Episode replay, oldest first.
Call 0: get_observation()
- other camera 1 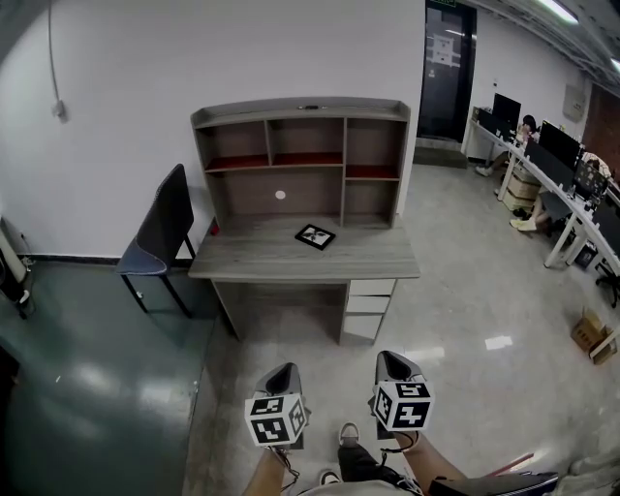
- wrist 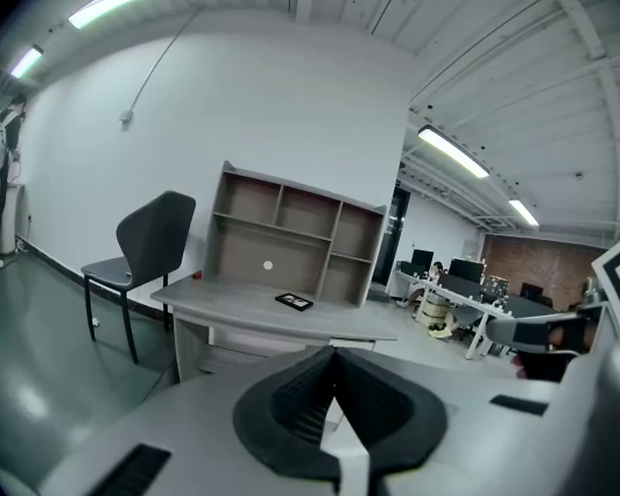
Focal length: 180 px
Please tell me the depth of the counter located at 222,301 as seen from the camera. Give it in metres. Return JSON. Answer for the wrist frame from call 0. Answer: {"value_m": 0.668}
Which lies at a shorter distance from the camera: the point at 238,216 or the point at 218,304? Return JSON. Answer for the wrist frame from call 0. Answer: {"value": "point at 218,304"}
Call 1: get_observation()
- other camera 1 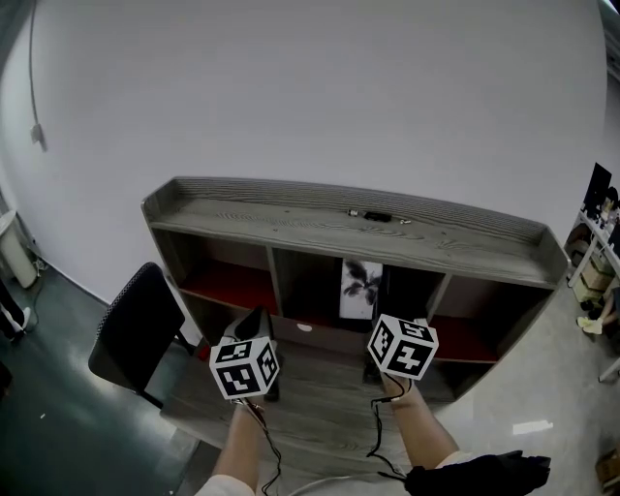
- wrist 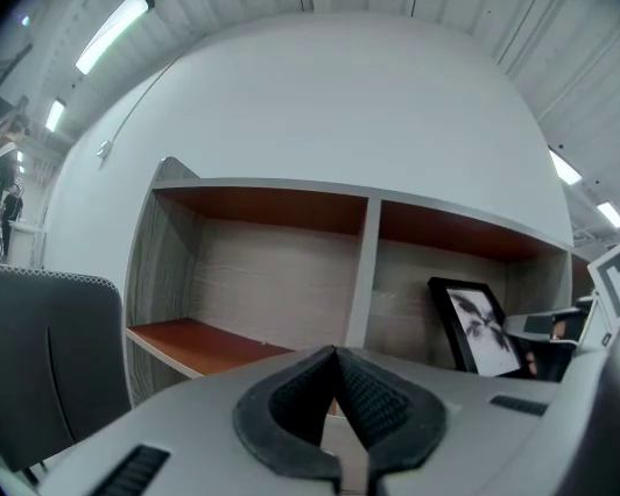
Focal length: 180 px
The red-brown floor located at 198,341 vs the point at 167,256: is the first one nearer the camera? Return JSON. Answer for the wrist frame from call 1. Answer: {"value": true}
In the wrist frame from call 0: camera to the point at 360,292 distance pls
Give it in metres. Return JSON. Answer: {"value_m": 0.977}
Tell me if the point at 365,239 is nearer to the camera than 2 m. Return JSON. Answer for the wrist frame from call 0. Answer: {"value": true}
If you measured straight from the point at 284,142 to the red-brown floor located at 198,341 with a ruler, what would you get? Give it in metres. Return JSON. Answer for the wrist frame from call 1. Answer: {"value_m": 0.396}
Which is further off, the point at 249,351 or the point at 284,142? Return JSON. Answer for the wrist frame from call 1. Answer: {"value": "point at 284,142"}
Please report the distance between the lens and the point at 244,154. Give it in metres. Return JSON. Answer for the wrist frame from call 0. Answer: {"value_m": 0.936}
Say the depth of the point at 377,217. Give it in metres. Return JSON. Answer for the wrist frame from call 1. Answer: {"value_m": 0.148}
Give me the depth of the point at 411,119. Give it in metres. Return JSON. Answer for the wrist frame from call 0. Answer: {"value_m": 1.806}
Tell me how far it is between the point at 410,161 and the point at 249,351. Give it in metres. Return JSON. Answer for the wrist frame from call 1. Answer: {"value_m": 0.432}
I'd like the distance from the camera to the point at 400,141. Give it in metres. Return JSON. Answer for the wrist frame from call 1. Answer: {"value_m": 0.306}
